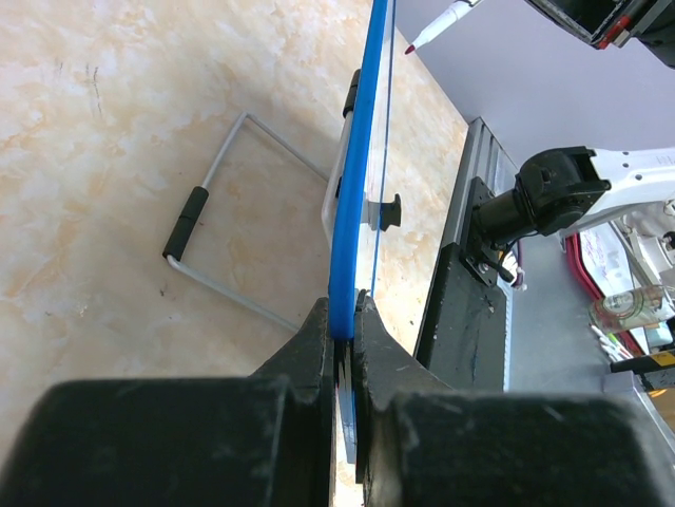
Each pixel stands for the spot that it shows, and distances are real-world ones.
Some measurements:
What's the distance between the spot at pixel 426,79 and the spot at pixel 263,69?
389 mm
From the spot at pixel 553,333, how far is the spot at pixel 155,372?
588 mm
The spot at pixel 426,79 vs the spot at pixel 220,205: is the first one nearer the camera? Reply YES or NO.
NO
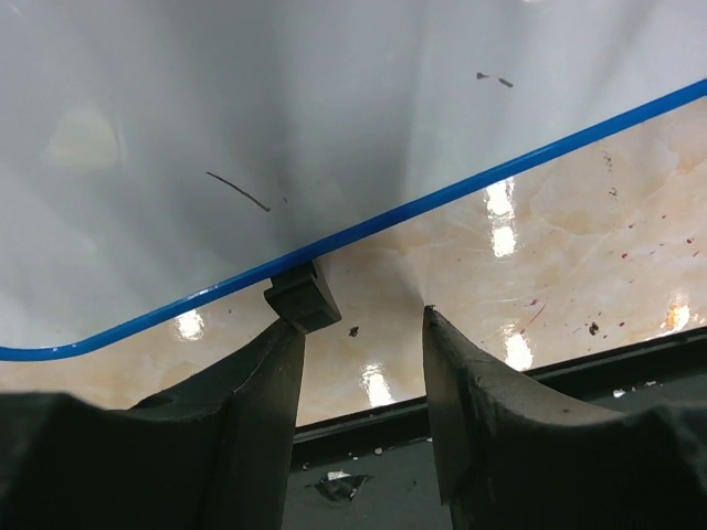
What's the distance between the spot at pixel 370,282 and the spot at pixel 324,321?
22 mm
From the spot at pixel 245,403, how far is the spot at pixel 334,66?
93 mm
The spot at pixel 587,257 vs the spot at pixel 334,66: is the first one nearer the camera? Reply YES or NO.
NO
